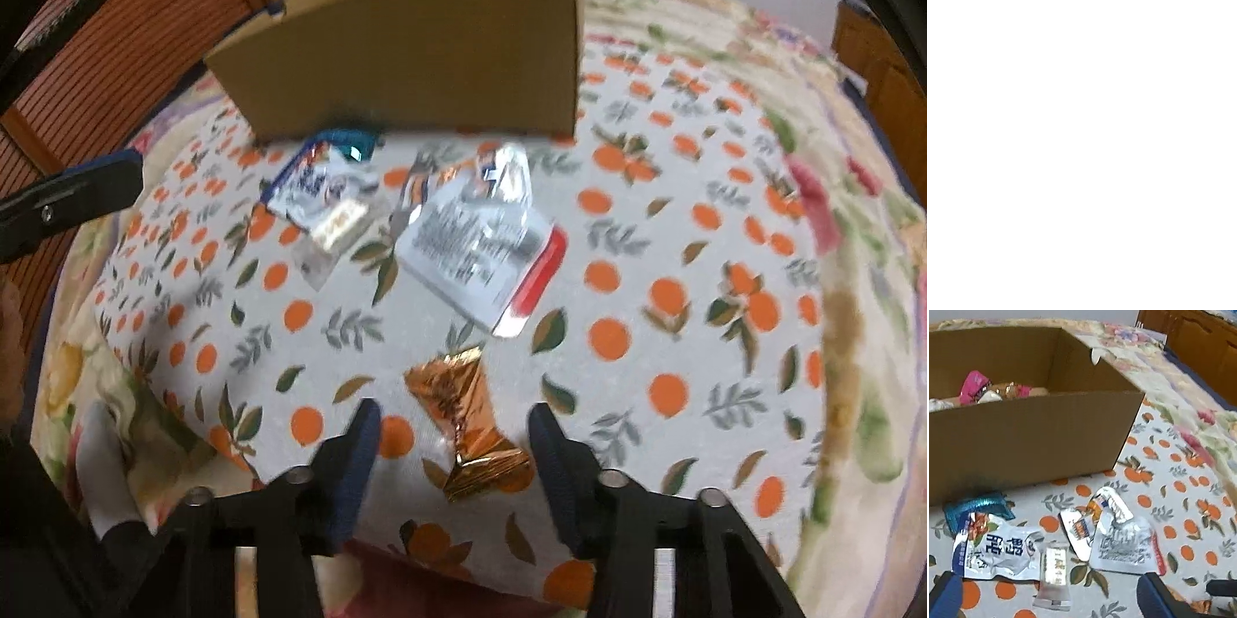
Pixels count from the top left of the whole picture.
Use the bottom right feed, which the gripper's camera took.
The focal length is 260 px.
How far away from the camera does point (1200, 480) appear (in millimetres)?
404

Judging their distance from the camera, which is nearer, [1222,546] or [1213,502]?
[1222,546]

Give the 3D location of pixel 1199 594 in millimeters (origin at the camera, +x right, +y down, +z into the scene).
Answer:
(140, 143, 254)

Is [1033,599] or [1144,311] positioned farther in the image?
[1144,311]

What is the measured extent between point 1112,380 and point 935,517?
26.3 centimetres

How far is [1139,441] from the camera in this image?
0.432m

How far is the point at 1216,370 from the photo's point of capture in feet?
4.407

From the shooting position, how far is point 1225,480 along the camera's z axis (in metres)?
0.444

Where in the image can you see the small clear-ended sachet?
(1054, 577)

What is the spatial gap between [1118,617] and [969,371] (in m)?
0.412

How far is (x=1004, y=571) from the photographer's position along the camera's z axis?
0.709 ft

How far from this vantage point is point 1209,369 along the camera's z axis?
138.9cm

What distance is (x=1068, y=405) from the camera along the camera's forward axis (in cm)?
24.0

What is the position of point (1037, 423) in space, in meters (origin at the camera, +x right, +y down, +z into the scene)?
(-0.041, -0.038, 0.238)

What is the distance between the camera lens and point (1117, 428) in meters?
0.298

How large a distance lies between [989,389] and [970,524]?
0.801ft

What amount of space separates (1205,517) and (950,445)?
1.099ft

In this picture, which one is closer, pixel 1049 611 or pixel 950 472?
pixel 1049 611
